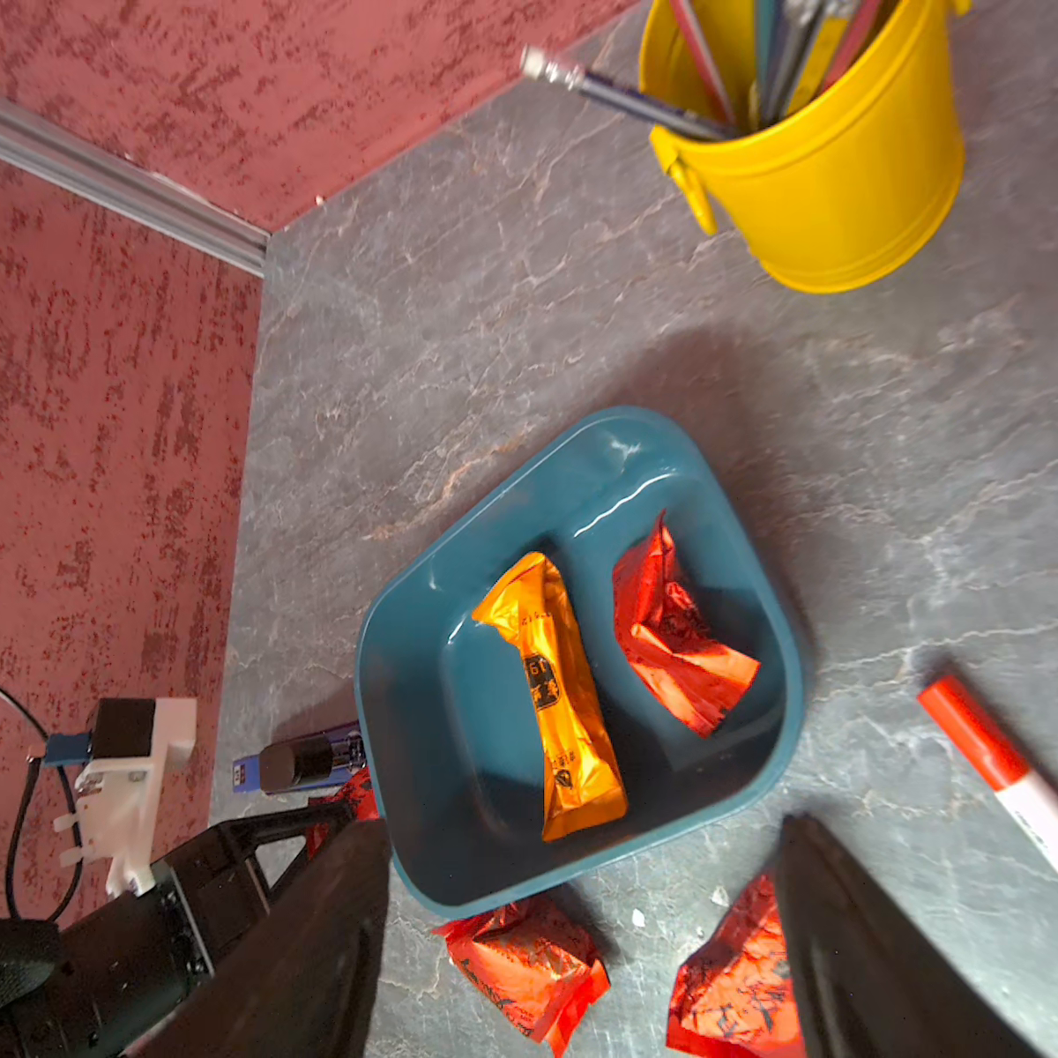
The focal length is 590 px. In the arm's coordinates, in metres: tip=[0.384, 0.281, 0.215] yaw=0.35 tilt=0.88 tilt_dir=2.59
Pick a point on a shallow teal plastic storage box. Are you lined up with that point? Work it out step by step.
Shallow teal plastic storage box: pixel (440, 677)
Spot straight below the gripper: (861, 724)
Error right in the picture ≈ -0.247 m
Error up in the picture ≈ 0.008 m
Picture right, in the arm's axes = (cos(yaw), sin(yaw)) = (cos(0.35), sin(0.35)) = (0.939, 0.343)
Picture up, in the arm's axes = (-sin(yaw), cos(yaw)) = (-0.343, 0.939)
Move = error right * picture right + error up * picture up = -0.247 * (0.939, 0.343) + 0.008 * (-0.343, 0.939) = (-0.235, -0.077) m
Goal = tip + move = (0.384, 0.281) + (-0.235, -0.077) = (0.149, 0.204) m
Distance to move = sqrt((-0.235)^2 + (-0.077)^2) = 0.247 m
Lined up (within 0.02 m)? 0.247 >= 0.02, so no
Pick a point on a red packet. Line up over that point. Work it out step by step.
Red packet: pixel (523, 949)
Spot straight below the gripper: (861, 724)
Error right in the picture ≈ -0.155 m
Error up in the picture ≈ -0.110 m
Picture right, in the arm's axes = (cos(yaw), sin(yaw)) = (cos(0.35), sin(0.35)) = (0.939, 0.343)
Picture up, in the arm's axes = (-sin(yaw), cos(yaw)) = (-0.343, 0.939)
Move = error right * picture right + error up * picture up = -0.155 * (0.939, 0.343) + (-0.110) * (-0.343, 0.939) = (-0.108, -0.156) m
Goal = tip + move = (0.384, 0.281) + (-0.108, -0.156) = (0.276, 0.125) m
Distance to move = sqrt((-0.108)^2 + (-0.156)^2) = 0.190 m
Lined up already (within 0.02 m)? 0.190 >= 0.02, so no
